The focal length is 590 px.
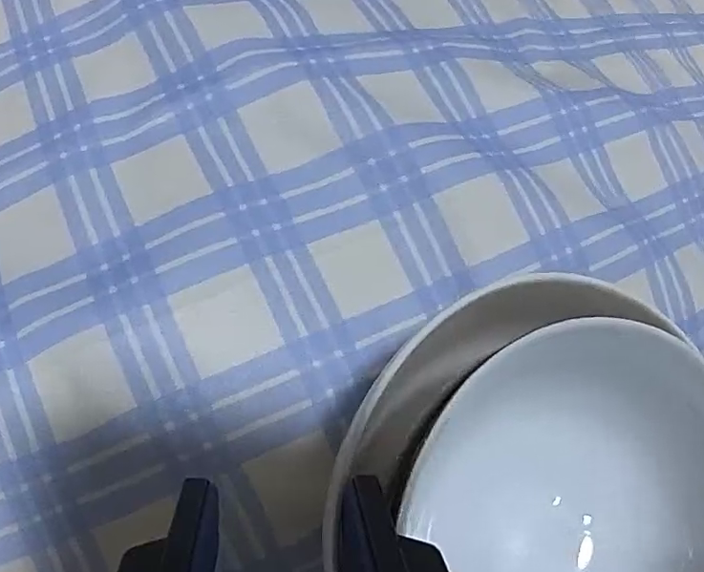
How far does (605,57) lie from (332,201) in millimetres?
196

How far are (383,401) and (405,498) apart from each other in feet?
0.073

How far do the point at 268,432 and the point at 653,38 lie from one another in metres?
0.323

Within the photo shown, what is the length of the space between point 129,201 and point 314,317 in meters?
0.074

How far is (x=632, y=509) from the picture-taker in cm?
14.8

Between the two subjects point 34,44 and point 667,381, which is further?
point 34,44

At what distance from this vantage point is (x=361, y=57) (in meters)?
0.230

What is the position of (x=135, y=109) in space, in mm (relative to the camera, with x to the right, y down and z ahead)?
(-78, -67, 202)

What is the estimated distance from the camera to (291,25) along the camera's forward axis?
229 millimetres

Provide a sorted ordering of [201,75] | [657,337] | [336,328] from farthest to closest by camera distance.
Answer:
[201,75] > [336,328] > [657,337]

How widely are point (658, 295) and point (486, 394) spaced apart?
140 millimetres

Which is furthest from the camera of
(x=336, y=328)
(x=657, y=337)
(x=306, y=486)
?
(x=336, y=328)

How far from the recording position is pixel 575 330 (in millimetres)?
131

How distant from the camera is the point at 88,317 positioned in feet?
0.563

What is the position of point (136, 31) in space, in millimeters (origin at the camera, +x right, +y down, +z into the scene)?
(-84, -106, 213)

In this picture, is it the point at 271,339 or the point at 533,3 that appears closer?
the point at 271,339

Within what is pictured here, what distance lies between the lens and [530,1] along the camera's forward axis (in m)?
0.290

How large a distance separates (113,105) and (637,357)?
193mm

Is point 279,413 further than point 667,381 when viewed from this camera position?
Yes

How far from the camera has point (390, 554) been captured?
8.8cm

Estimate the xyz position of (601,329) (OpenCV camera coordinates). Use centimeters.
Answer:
(5.9, 0.9, 13.1)

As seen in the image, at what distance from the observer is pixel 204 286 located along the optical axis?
0.598 feet

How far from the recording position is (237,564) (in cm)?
15.4
